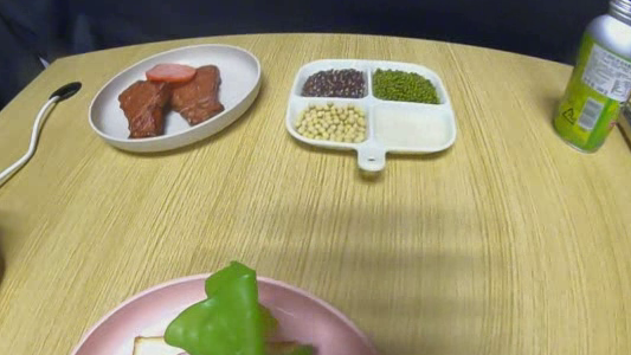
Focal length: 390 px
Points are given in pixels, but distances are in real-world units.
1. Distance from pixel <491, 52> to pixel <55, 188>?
24 inches
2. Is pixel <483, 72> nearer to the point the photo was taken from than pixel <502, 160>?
no
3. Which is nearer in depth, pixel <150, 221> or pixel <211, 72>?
pixel <150, 221>
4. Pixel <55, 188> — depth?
14 inches
